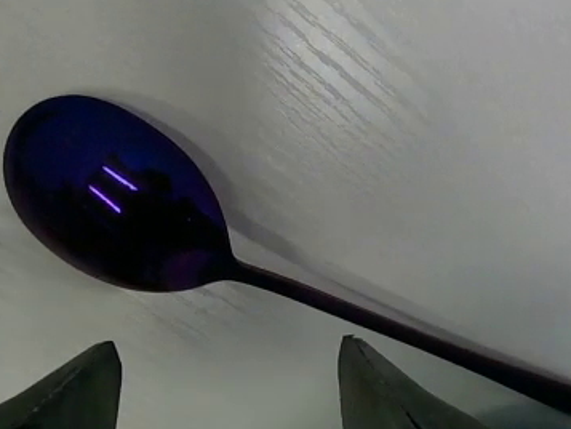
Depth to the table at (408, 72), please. About 15.3 centimeters
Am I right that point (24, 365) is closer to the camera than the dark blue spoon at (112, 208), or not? Nope
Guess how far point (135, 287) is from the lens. About 15.3 centimeters
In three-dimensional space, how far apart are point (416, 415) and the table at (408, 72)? About 8.6 centimeters
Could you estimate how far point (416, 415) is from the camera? About 9.5 centimeters
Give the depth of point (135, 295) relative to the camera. About 16.4 centimeters
